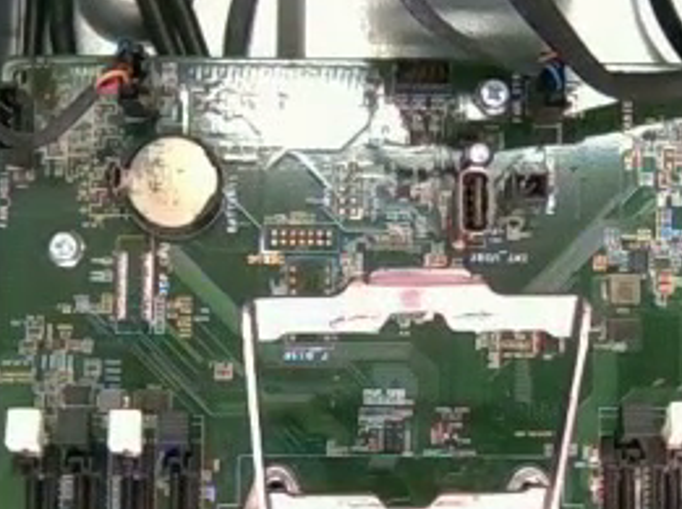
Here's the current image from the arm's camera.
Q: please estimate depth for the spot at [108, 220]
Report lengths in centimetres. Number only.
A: 23.4
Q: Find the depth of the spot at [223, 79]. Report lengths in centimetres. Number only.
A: 24.0
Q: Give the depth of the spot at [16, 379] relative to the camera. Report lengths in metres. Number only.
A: 0.227
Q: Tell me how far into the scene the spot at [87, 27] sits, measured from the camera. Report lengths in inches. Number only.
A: 10.2
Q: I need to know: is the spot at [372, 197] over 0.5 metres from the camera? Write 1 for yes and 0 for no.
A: 0
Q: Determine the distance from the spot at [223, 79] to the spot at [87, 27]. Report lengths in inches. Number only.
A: 1.7
